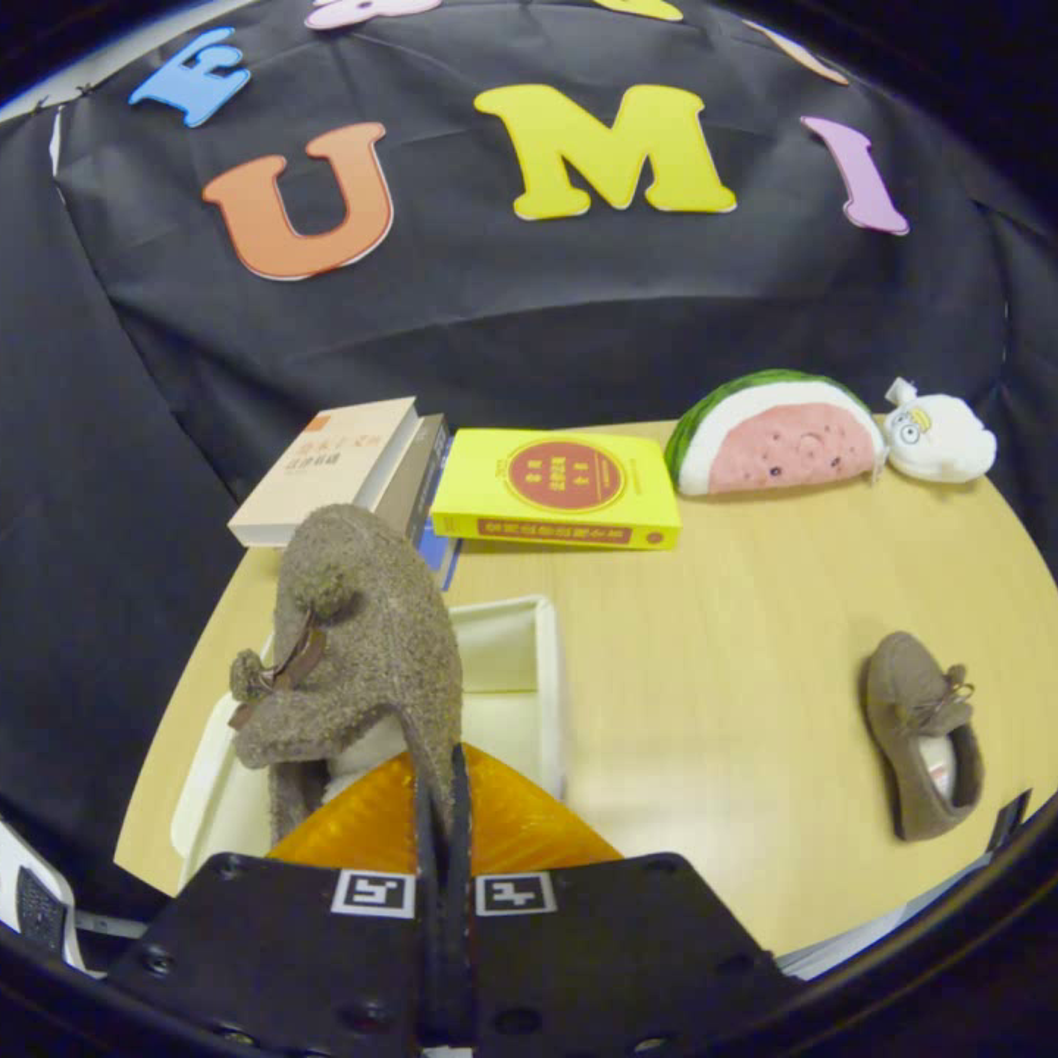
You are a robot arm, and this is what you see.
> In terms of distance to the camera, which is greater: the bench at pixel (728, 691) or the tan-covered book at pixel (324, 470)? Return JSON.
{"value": "tan-covered book"}
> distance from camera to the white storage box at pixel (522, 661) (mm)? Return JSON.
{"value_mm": 310}
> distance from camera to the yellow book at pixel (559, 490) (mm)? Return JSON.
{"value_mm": 509}
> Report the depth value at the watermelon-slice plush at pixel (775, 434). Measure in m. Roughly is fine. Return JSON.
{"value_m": 0.44}
